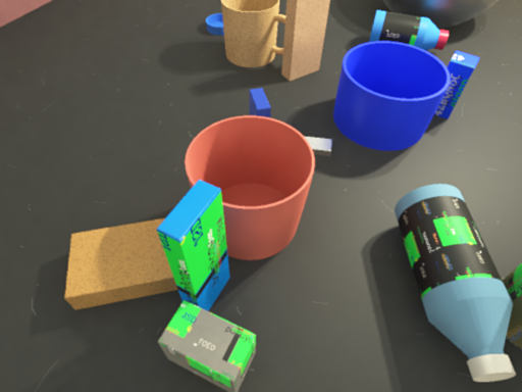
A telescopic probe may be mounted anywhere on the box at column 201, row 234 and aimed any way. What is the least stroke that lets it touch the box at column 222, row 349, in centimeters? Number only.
0.5

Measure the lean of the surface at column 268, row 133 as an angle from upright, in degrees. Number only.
3

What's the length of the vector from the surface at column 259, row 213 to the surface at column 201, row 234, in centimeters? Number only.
6.5

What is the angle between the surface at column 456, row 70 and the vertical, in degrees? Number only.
0

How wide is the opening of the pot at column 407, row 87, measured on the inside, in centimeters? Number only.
12.6

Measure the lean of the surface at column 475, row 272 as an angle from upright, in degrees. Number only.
87

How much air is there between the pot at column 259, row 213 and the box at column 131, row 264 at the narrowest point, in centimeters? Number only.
2.1

